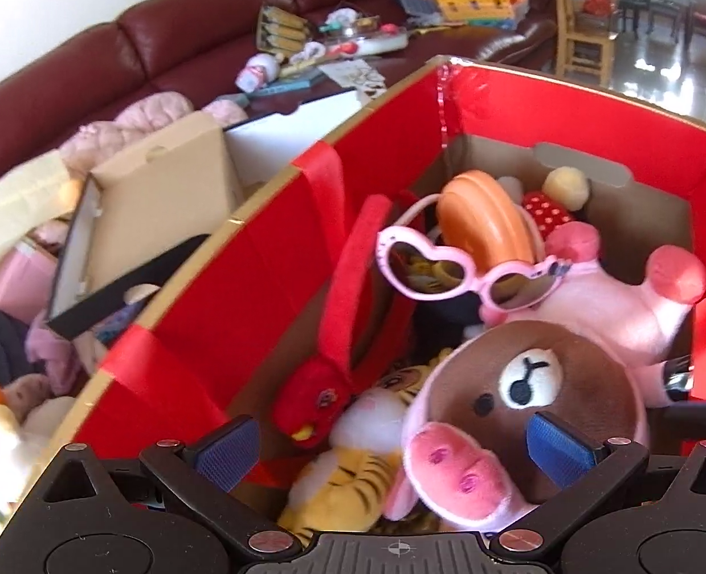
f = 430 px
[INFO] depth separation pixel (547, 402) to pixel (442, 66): 14 cm
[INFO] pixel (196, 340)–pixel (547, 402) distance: 17 cm
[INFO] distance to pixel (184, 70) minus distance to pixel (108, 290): 81 cm
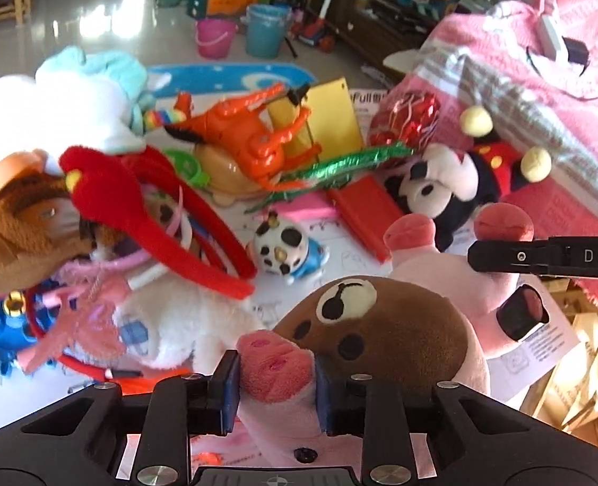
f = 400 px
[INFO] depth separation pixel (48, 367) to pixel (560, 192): 14 cm
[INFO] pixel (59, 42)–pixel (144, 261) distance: 224 cm
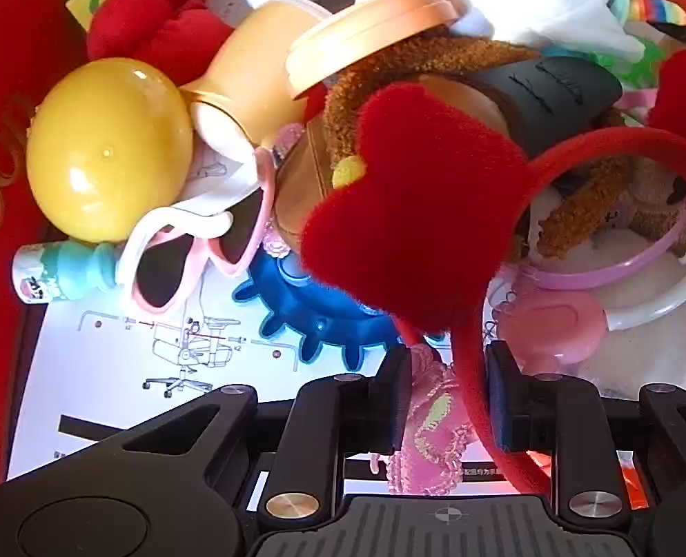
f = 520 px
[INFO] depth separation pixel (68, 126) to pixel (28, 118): 6 cm
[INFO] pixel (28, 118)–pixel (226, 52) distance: 15 cm
